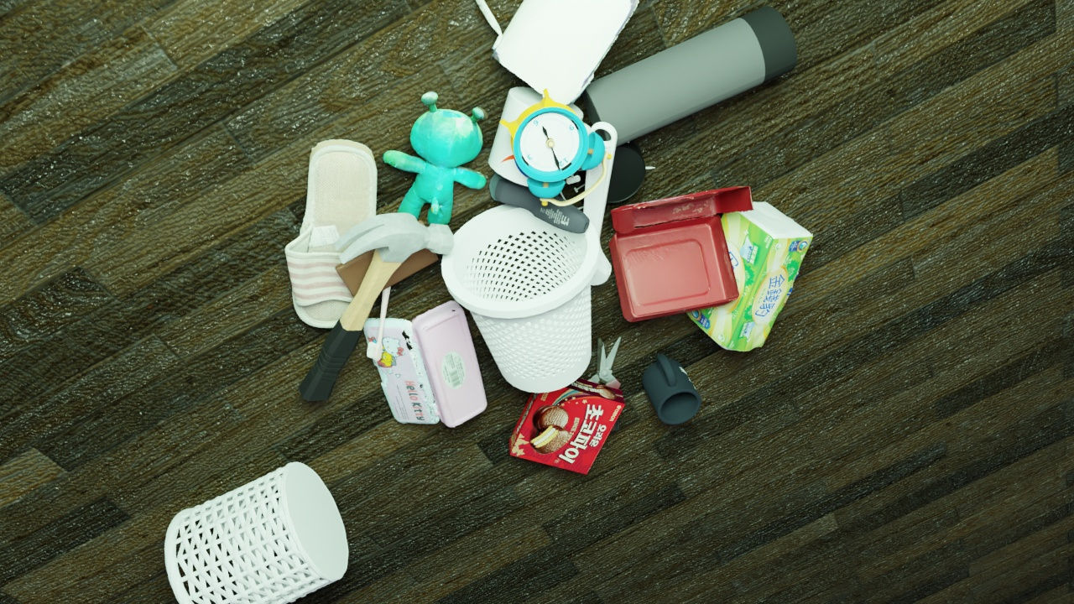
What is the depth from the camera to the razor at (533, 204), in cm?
95.7
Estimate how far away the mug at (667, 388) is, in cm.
120.5
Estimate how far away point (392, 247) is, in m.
0.968
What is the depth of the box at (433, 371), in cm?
110.0
